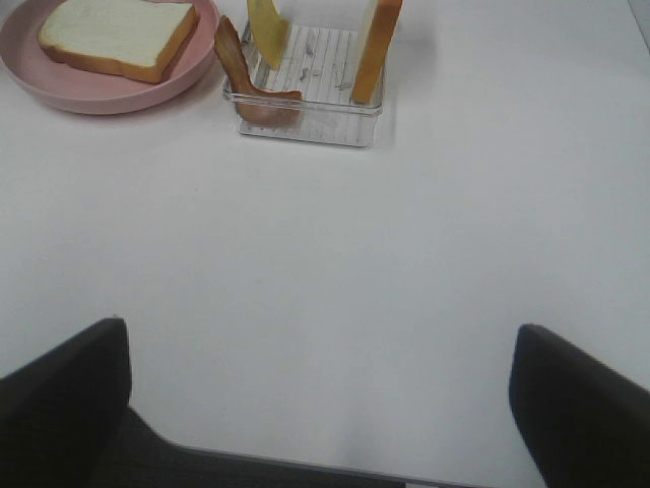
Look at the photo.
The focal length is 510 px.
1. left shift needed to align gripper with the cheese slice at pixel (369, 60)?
No.
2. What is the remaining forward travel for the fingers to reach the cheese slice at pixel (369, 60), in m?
0.357
